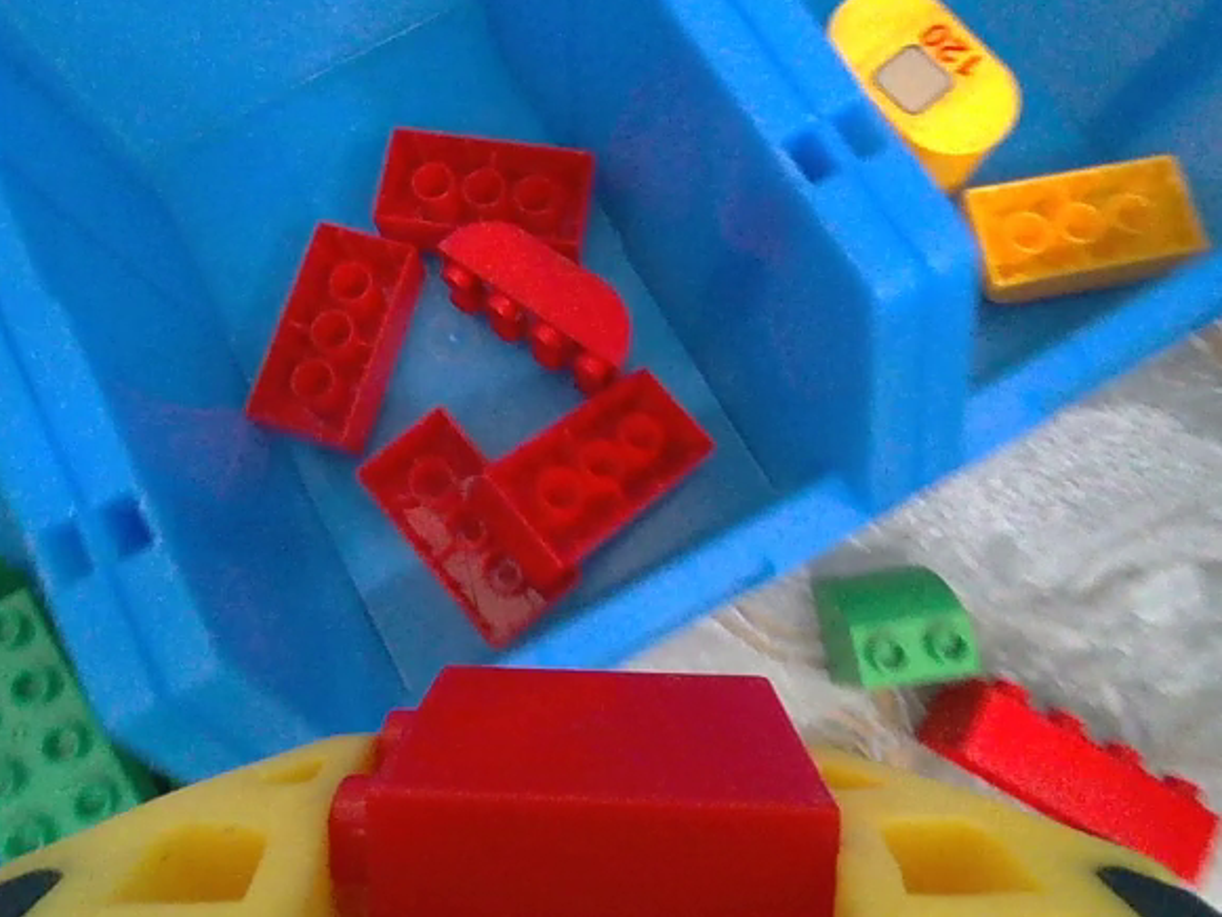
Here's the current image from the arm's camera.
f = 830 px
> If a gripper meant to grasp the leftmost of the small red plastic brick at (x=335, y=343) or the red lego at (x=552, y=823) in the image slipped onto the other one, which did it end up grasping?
the red lego
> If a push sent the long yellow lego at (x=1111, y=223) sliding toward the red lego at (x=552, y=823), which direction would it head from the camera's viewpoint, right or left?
left
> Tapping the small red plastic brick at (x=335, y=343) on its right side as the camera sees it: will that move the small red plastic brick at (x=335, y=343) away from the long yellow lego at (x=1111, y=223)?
yes
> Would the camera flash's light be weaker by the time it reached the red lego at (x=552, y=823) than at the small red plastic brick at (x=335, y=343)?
no
